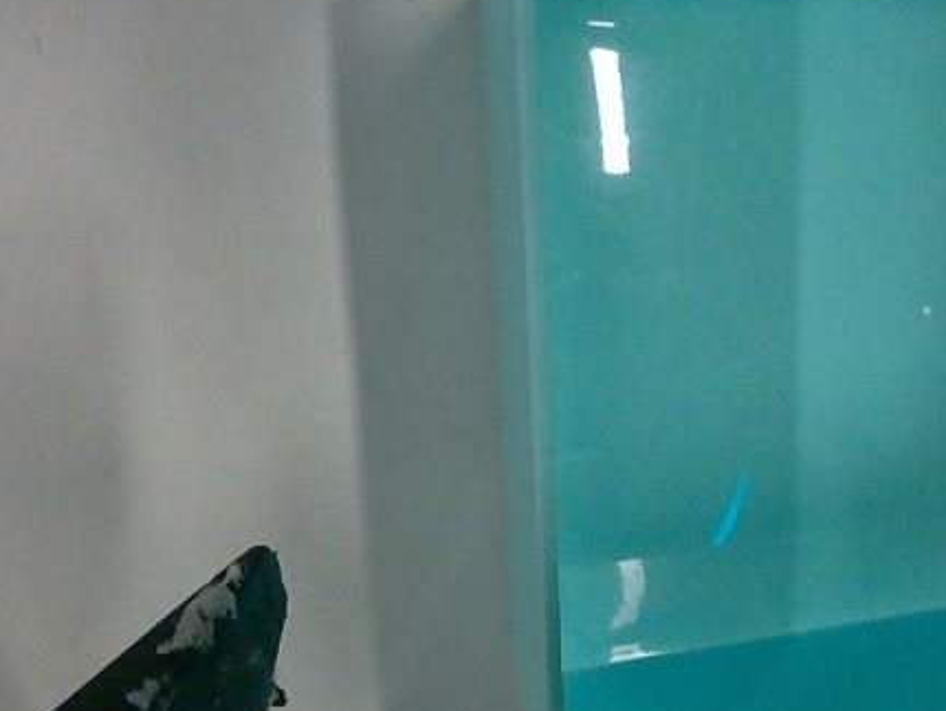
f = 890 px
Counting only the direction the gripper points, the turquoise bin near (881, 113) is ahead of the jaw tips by 0.212 meters.
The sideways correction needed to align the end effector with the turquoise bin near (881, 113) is 0.091 meters to the right.
